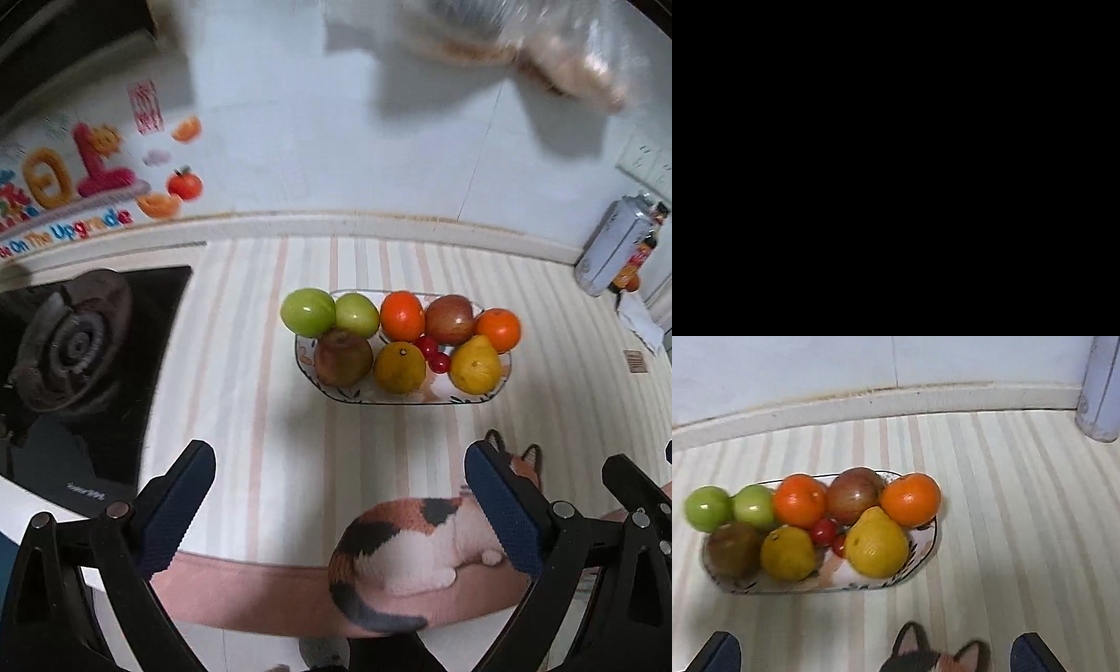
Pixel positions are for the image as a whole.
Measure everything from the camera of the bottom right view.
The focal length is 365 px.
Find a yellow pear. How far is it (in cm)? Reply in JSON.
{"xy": [876, 542], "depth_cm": 34.0}
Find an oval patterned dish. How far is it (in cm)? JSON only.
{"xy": [924, 550], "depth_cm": 37.2}
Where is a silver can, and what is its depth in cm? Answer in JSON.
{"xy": [1112, 369], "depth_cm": 37.3}
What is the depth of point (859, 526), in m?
0.347
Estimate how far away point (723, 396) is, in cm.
50.2
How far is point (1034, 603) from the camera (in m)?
0.350
